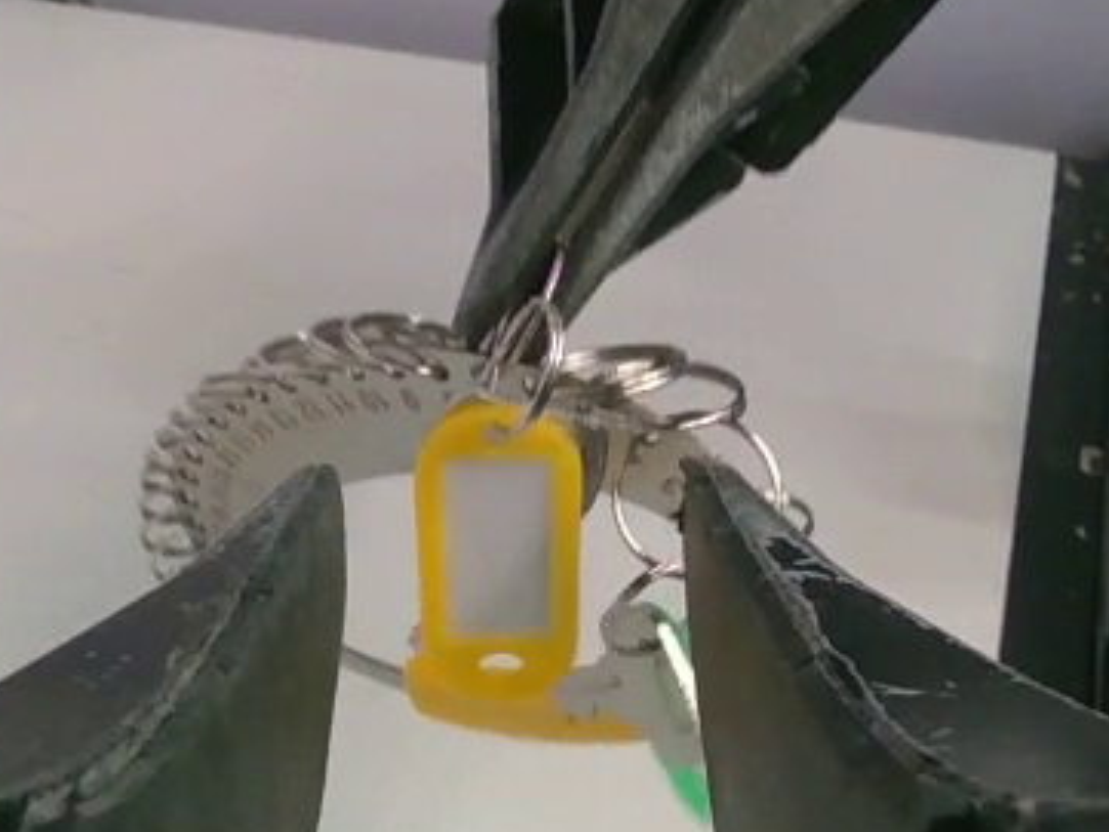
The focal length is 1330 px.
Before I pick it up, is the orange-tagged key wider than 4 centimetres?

nope

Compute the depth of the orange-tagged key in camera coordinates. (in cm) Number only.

17.3

